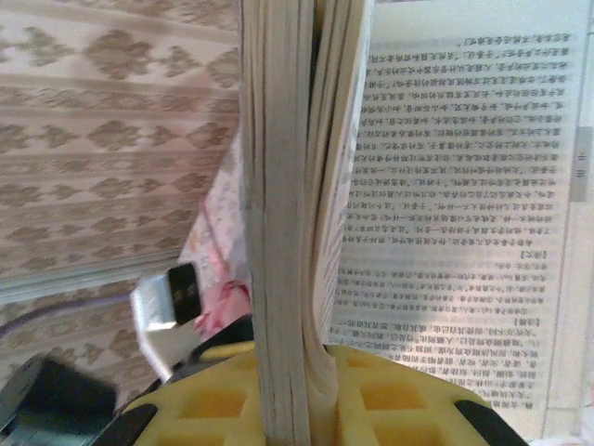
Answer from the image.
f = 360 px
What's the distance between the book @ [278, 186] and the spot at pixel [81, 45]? about 42.9 cm
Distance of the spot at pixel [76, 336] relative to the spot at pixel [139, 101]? about 61.9 cm
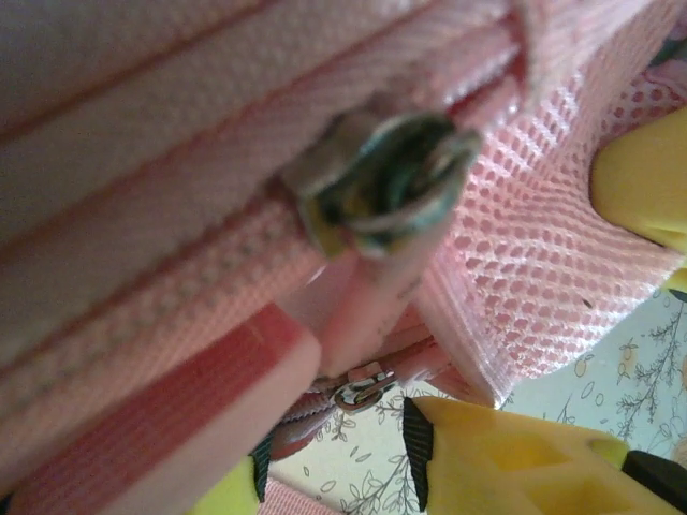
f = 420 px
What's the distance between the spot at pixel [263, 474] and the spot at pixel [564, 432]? about 5.9 cm
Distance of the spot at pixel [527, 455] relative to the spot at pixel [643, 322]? about 19.4 cm
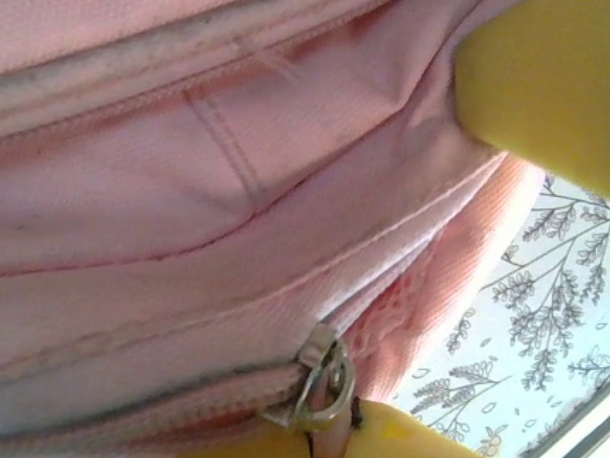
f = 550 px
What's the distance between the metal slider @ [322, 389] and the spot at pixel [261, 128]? about 4.2 cm
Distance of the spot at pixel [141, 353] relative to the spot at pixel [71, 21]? about 4.8 cm
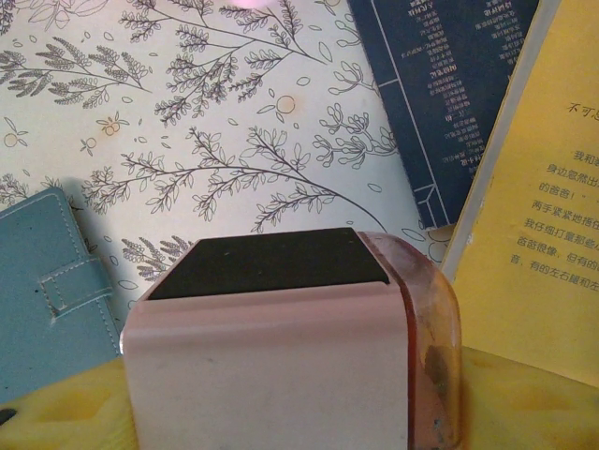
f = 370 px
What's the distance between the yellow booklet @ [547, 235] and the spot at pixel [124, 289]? about 19.6 cm
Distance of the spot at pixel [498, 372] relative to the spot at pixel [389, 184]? about 10.7 cm
